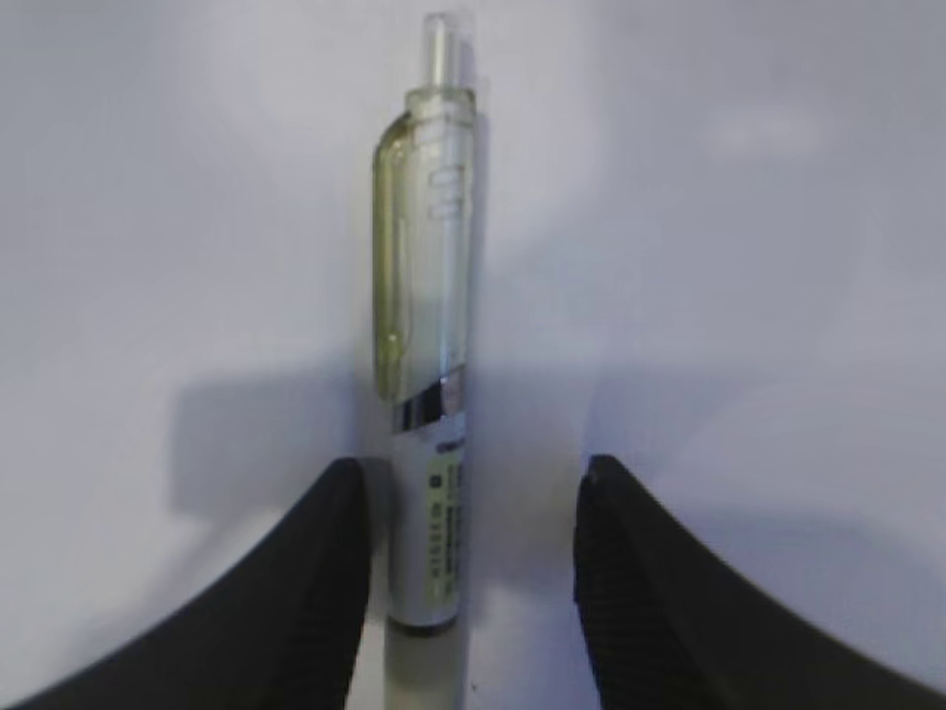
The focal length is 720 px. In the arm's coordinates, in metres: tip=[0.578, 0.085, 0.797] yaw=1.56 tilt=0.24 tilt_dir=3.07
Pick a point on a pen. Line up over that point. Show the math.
Pen: pixel (426, 372)
Where the gripper would land: (468, 479)
Gap right in the picture ≈ -0.006 m
Gap up in the picture ≈ 0.019 m
Picture right, in the arm's axes = (cos(yaw), sin(yaw)) = (cos(1.56), sin(1.56)) = (0.011, 1.000)
Picture up, in the arm's axes = (-sin(yaw), cos(yaw)) = (-1.000, 0.011)
Move = gap right × picture right + gap up × picture up = -0.006 × (0.011, 1.000) + 0.019 × (-1.000, 0.011) = (-0.019, -0.006) m
New position = tip + move = (0.578, 0.085) + (-0.019, -0.006) = (0.559, 0.079) m
Length of the move = √((-0.019)² + (-0.006)²) = 0.01992 m
Lined up already (within 0.02 m)? 0.01992 < 0.02, so yes
